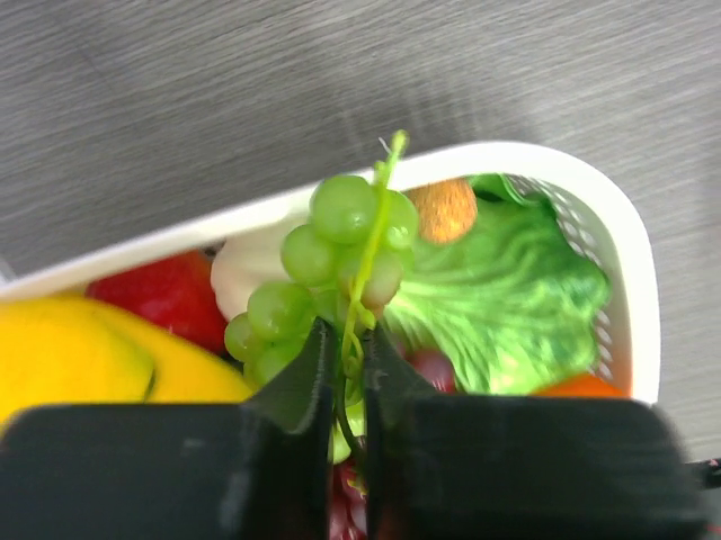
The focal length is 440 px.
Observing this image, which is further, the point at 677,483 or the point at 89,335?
the point at 89,335

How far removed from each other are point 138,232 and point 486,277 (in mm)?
203

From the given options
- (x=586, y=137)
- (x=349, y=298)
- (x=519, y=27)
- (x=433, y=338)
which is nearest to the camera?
(x=349, y=298)

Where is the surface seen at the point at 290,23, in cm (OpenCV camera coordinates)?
(-3.4, -12.0, 21.2)

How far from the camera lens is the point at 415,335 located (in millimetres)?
182

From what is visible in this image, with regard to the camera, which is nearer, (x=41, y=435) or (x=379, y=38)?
(x=41, y=435)

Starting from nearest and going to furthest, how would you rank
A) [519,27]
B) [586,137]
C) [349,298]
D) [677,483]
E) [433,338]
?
[677,483] → [349,298] → [433,338] → [519,27] → [586,137]

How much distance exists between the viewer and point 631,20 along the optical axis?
21.3 centimetres

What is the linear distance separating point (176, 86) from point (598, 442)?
24.7 centimetres

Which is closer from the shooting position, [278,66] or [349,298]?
[349,298]

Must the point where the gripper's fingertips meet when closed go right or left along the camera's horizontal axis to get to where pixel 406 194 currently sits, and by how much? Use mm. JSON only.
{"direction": "right", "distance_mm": 21}

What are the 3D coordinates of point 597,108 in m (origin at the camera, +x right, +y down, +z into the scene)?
(0.125, -0.087, 0.232)

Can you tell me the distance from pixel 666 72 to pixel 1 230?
1.249ft

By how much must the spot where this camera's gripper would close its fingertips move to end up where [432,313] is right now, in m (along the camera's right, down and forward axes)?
(0.032, -0.001, 0.033)

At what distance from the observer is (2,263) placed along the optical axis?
0.271m

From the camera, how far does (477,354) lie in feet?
0.606

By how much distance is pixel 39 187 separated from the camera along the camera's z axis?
249mm

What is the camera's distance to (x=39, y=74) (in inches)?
8.70

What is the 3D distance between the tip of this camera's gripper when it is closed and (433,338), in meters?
0.048

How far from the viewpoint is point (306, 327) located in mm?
145

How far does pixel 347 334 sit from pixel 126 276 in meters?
0.139

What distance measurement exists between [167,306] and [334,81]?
5.49 inches

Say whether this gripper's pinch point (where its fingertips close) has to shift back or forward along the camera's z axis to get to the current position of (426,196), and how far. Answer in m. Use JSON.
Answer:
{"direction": "forward", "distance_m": 0.021}

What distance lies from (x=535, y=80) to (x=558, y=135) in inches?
1.29

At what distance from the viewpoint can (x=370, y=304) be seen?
13.2 cm

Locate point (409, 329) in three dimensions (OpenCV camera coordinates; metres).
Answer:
(0.020, 0.023, 0.182)

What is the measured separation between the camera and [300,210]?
166mm
